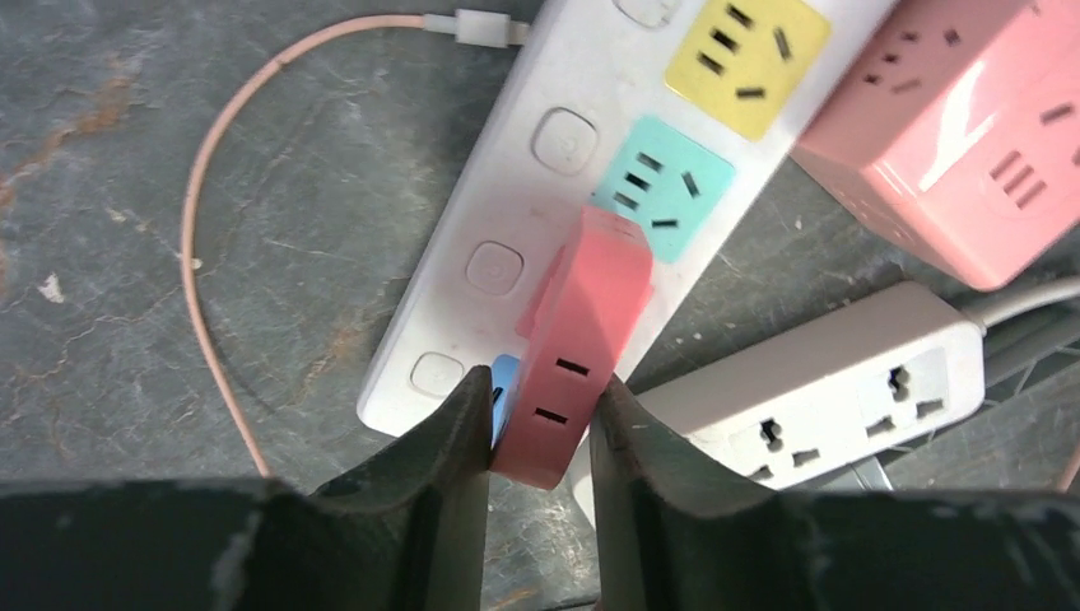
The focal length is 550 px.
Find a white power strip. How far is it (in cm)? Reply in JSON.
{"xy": [665, 92], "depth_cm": 14.4}
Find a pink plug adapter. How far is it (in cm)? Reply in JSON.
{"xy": [939, 145], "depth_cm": 12.9}
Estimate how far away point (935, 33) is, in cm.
13.2
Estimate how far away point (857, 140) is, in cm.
13.7
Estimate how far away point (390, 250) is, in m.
0.189
